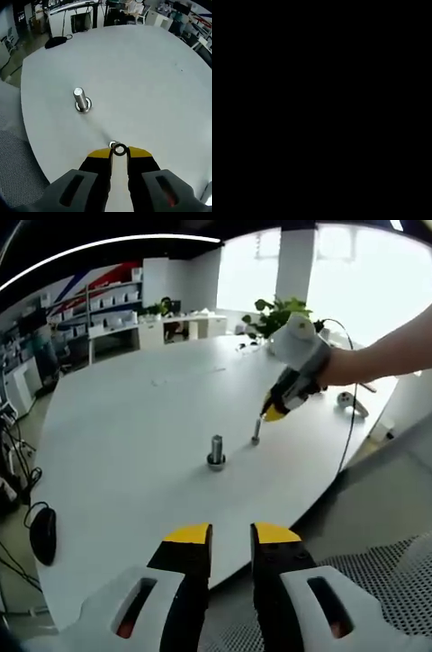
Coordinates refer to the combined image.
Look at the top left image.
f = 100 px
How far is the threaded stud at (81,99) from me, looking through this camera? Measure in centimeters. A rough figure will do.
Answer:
I'd say 17 centimeters.
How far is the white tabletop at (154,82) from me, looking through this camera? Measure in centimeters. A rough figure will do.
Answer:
I'd say 26 centimeters.
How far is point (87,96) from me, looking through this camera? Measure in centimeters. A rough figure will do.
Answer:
I'd say 23 centimeters.
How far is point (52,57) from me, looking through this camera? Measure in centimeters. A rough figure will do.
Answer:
I'd say 30 centimeters.
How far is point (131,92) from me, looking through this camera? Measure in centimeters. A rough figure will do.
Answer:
I'd say 24 centimeters.
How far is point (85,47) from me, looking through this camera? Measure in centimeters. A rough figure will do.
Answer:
I'd say 32 centimeters.
